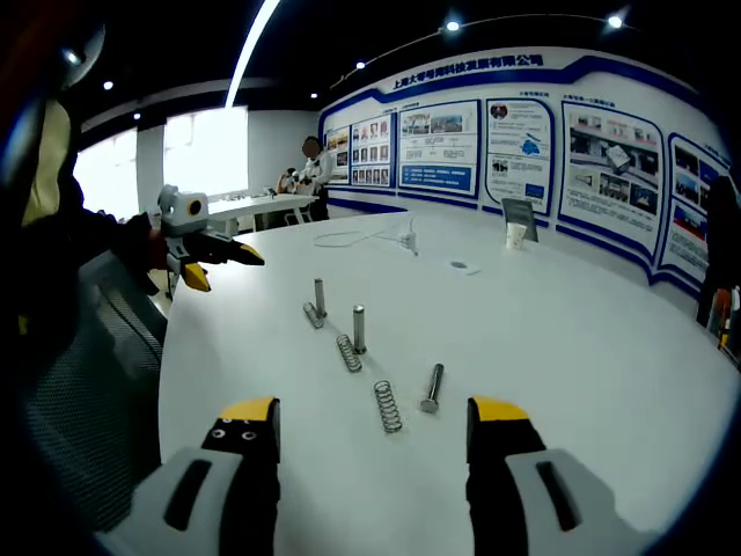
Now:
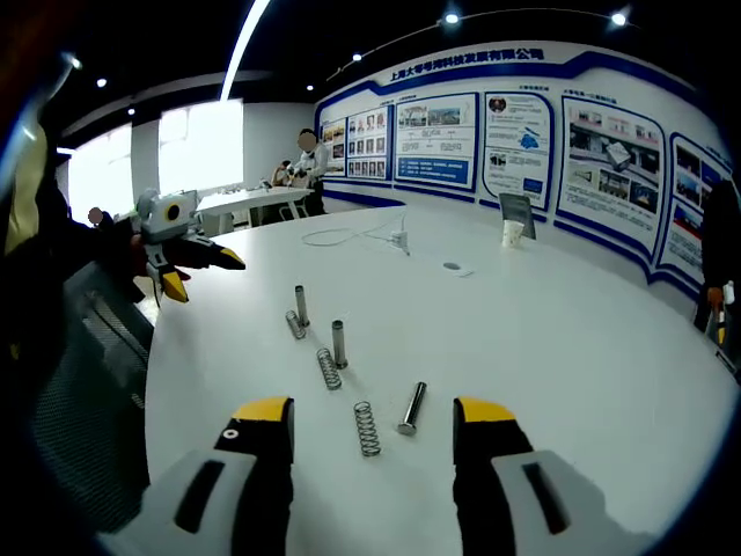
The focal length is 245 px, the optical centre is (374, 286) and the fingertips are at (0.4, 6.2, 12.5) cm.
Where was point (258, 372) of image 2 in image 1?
[277, 358]
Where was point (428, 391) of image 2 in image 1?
[445, 372]
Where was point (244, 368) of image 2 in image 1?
[263, 356]
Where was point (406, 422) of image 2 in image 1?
[429, 398]
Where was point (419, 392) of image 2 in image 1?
[437, 372]
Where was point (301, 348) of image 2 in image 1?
[320, 336]
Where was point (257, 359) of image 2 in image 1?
[276, 347]
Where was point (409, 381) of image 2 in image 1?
[426, 364]
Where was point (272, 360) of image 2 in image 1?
[291, 348]
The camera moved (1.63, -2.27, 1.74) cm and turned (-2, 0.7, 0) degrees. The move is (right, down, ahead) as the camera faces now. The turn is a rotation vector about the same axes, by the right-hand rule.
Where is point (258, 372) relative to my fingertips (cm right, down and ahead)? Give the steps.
In image 1: (277, 358)
Lens distortion: too large to triangulate
Depth ≈ 23.9 cm
Right of the camera ≈ -12.9 cm
Down from the camera ≈ 9.6 cm
Offset = (right, down, depth) − fingertips = (-12.9, 9.6, 23.9) − (0.4, 6.2, 12.5) = (-13.3, 3.4, 11.4) cm
Between the fingers? no
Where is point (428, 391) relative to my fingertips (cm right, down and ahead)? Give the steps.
In image 1: (445, 372)
Lens distortion: small
Corrected for the turn = (445, 372) rotated by (2, -0.7, 0) degrees = (441, 362)
Disparity in y = 362 − 391 = -29 px
Pixels from centre = 362 − 286 = 76 px
Depth = (focal length × move down − pixels from centre × move ahead) / disparity = (245 × (-2.27) − 76 × 1.74) / (-29) = (-556.15 − 132.24) / (-29) = -688.39 / (-29) = 23.7 cm
Right of the camera ≈ 5.6 cm
Down from the camera ≈ 11.1 cm
Offset = (right, down, depth) − fingertips = (5.6, 11.1, 23.7) − (0.4, 6.2, 12.5) = (5.2, 4.9, 11.2) cm
Between the fingers? no
